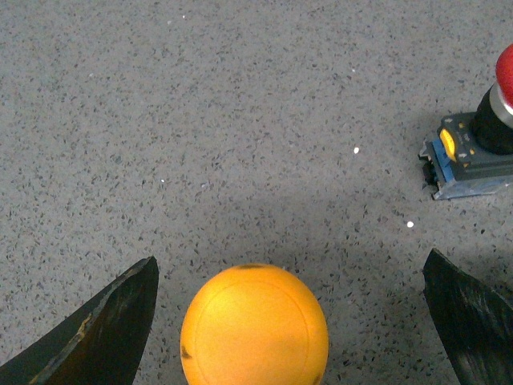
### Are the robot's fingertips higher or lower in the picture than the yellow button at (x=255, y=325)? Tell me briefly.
The robot's fingertips are higher in the picture.

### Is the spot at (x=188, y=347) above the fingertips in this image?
No.

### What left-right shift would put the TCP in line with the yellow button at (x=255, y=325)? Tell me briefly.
Roughly 9 millimetres to the left.

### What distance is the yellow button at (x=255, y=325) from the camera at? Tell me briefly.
Somewhere near 81 millimetres.

